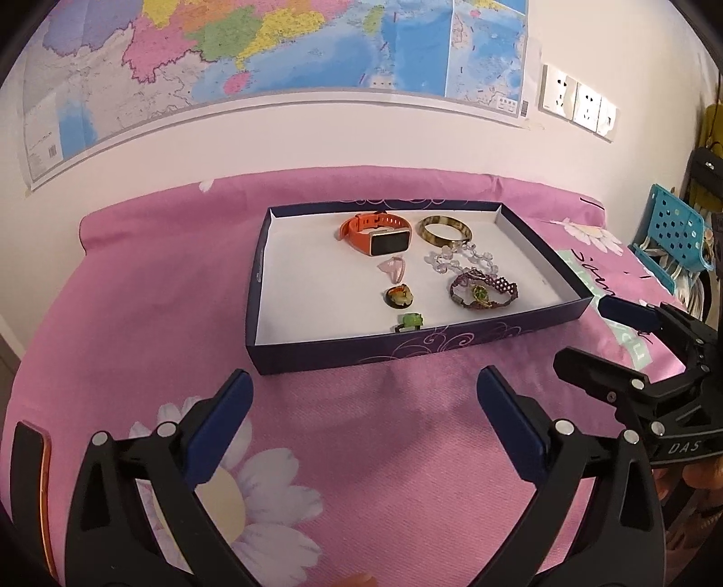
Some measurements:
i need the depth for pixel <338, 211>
roughly 0.299m
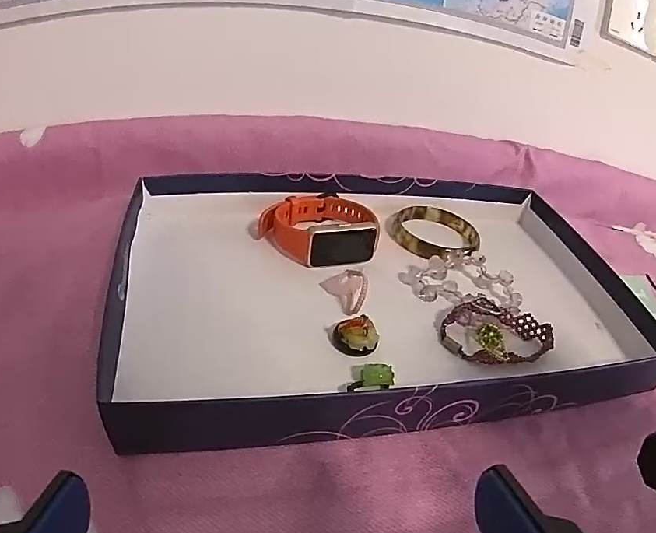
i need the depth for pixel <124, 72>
roughly 0.335m
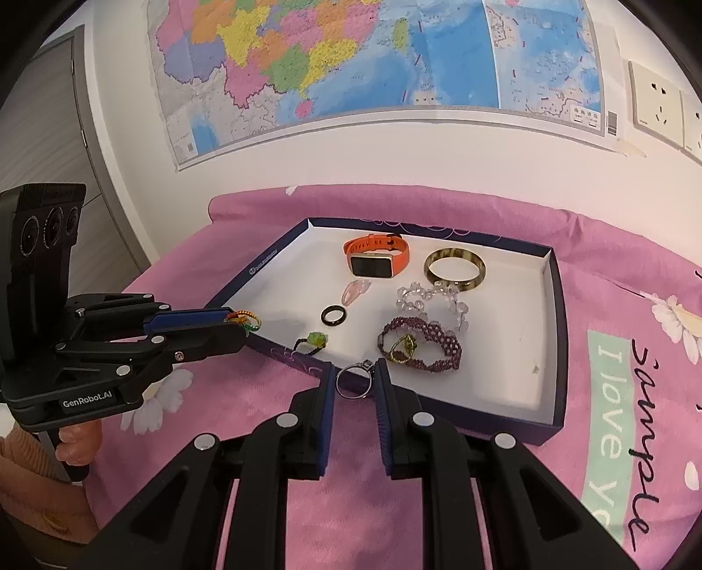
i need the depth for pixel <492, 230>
roughly 0.294m
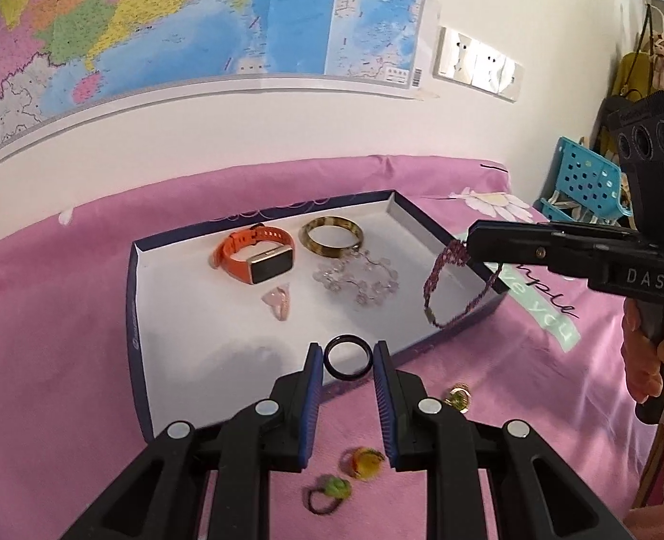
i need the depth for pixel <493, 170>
roughly 0.524m
